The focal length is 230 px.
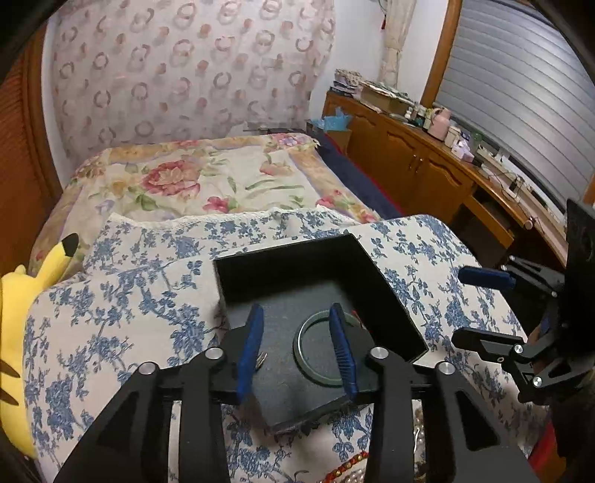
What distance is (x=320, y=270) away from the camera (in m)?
0.23

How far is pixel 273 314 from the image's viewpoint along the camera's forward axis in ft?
0.67

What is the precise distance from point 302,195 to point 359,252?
670 millimetres

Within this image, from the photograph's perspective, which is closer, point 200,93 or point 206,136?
point 200,93

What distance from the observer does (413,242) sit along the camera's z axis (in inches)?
12.60

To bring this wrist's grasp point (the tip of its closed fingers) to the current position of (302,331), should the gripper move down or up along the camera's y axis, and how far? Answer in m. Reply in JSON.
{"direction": "down", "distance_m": 0.035}

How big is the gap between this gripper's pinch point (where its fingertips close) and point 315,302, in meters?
0.09

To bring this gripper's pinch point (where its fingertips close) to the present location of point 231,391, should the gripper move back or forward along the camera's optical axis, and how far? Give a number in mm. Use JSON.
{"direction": "back", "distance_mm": 70}

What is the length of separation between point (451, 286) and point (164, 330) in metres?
0.35

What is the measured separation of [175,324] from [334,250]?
0.16m

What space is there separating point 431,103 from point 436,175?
0.82 meters

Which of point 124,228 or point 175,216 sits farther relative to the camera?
point 175,216

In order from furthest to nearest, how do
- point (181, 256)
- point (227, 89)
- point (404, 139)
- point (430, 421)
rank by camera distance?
1. point (227, 89)
2. point (404, 139)
3. point (181, 256)
4. point (430, 421)

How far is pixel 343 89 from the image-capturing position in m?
1.62

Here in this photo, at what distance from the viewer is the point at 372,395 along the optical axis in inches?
2.49

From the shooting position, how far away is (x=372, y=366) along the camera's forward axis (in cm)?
7.4

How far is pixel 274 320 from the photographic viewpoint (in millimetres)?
199

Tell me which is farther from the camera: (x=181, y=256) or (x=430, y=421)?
(x=181, y=256)

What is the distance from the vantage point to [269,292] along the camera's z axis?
0.21 m

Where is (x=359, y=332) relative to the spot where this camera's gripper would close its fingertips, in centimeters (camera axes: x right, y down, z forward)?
(2.8, 0.0, -3.6)

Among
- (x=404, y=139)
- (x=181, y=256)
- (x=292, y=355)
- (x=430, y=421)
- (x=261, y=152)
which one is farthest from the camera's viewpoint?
(x=404, y=139)

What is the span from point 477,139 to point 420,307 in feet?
5.16

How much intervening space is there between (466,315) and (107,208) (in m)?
1.00

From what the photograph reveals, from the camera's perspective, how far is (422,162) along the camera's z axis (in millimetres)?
1190

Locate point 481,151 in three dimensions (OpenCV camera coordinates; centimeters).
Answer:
(128.6, -70.6, 108.8)

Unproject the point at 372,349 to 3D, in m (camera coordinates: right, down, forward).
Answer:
(0.029, 0.037, 0.080)

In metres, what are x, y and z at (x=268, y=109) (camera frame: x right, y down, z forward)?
(-0.246, -1.228, 1.672)
